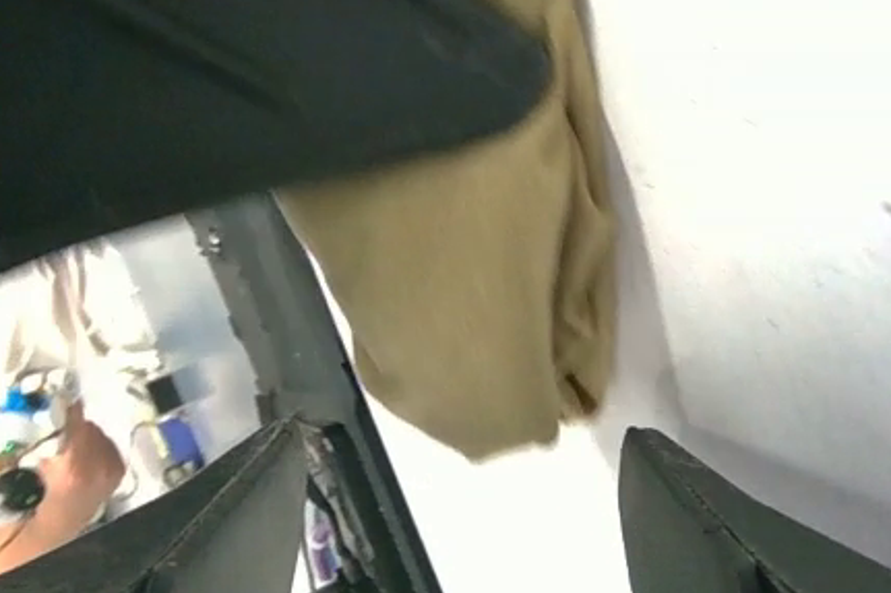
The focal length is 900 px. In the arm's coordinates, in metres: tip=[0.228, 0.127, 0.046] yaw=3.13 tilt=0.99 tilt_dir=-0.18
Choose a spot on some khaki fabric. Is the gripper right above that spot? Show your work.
Khaki fabric: at (459, 242)
Spot straight below the gripper: (569, 393)
Gap right in the image ~ -0.006 m
Gap up in the image ~ 0.036 m
Image right, in the arm's axes = (cos(yaw), sin(yaw)) = (cos(3.13), sin(3.13)) = (-1.000, 0.012)
Image up, in the arm's axes = (-sin(yaw), cos(yaw)) = (-0.012, -1.000)
Move = gap right * image right + gap up * image up = -0.006 * (-1.000, 0.012) + 0.036 * (-0.012, -1.000) = (0.006, -0.036) m
Goal = tip + move = (0.228, 0.127) + (0.006, -0.036) = (0.234, 0.091) m
Distance to move = sqrt(0.006**2 + (-0.036)**2) = 0.036 m
Lined up (within 0.02 m)? 0.036 >= 0.02, so no
